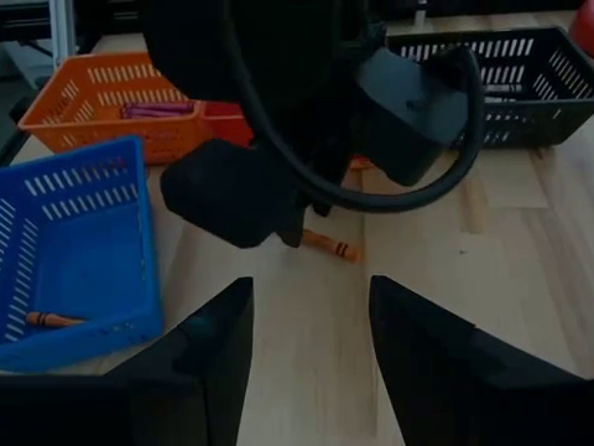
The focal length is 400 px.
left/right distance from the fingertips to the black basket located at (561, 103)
I'd say 194 millimetres right.
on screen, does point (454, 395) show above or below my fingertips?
Point (454, 395) appears below the fingertips in the image.
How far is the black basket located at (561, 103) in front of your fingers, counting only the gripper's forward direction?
Looks like 202 millimetres.
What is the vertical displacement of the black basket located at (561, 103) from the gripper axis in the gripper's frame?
Looks like 36 millimetres up.
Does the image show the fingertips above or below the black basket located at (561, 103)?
The fingertips appear below the black basket located at (561, 103) in the image.
